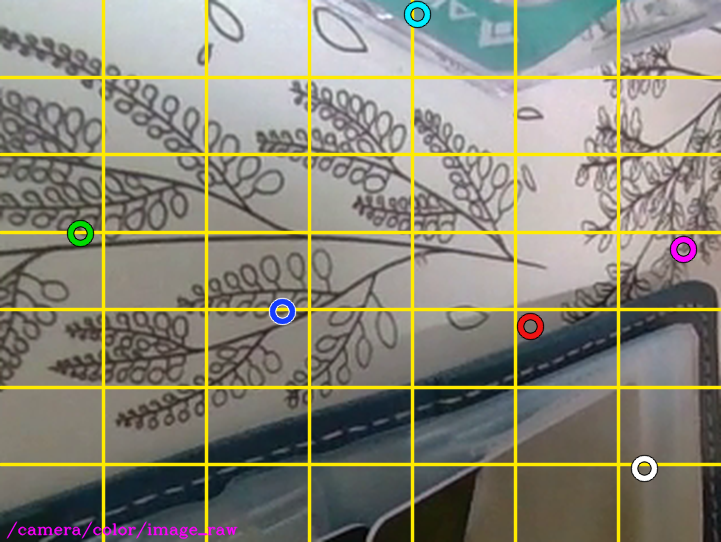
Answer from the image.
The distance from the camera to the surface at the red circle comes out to 118 millimeters.
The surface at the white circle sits 128 millimeters from the camera.
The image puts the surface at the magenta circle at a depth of 136 millimeters.
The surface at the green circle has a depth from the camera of 85 millimeters.
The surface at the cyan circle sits 100 millimeters from the camera.
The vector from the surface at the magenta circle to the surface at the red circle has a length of 35 millimeters.
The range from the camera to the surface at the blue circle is 97 millimeters.
